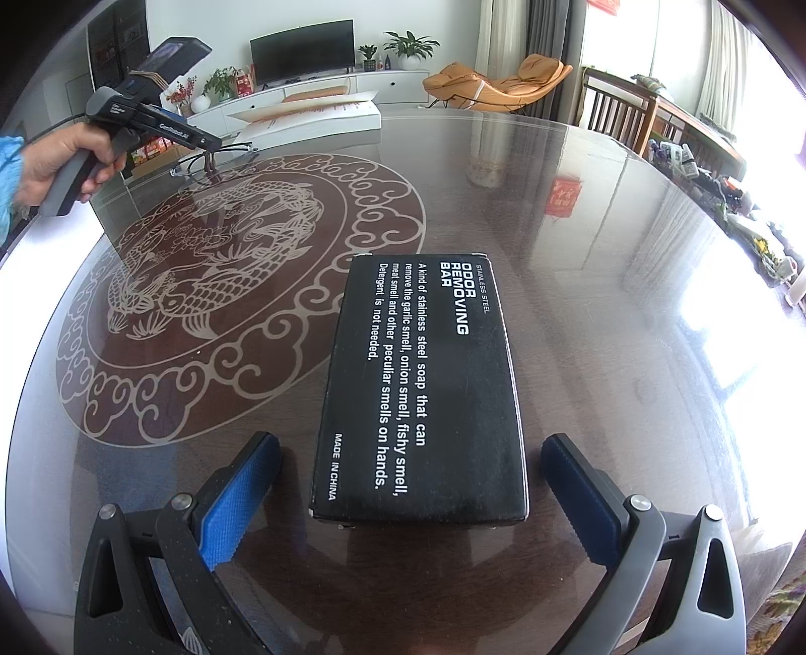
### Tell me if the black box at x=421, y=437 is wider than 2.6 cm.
Yes

